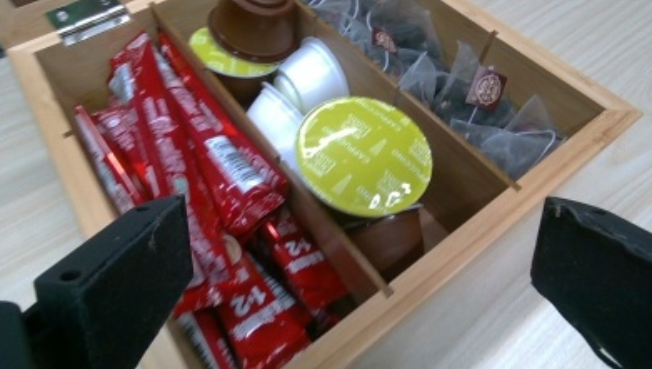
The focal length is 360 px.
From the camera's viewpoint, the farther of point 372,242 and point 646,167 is point 646,167.
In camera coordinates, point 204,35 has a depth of 21.1 centimeters.
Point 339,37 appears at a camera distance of 19.7 centimeters.
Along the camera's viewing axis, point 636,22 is 31.5 centimeters out.
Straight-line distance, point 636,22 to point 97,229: 43.0 centimeters.
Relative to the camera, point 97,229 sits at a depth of 14.0 centimeters.
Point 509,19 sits 31.9 centimeters from the camera.
